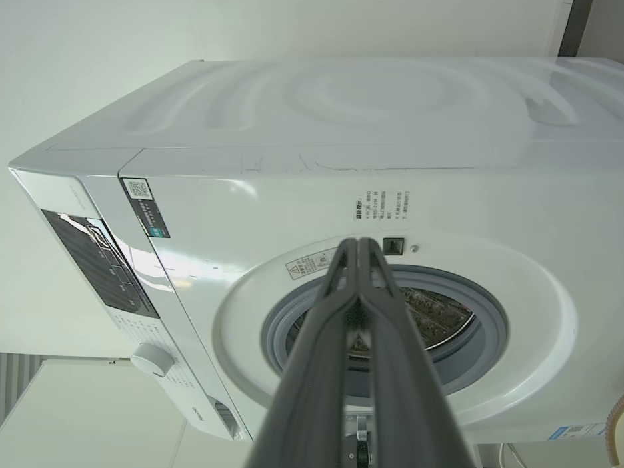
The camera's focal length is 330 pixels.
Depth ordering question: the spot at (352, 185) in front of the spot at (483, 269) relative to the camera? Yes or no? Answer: Yes.
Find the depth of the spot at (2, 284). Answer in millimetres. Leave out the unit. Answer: 1345
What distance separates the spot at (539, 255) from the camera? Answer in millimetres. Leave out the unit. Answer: 305
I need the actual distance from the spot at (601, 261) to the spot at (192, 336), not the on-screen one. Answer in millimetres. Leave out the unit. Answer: 491
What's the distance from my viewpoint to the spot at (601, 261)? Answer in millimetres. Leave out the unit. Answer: 302
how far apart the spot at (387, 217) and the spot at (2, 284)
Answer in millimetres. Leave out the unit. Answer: 1635
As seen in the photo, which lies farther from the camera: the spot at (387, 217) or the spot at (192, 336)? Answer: spot at (192, 336)
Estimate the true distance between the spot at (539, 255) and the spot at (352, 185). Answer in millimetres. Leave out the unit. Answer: 207
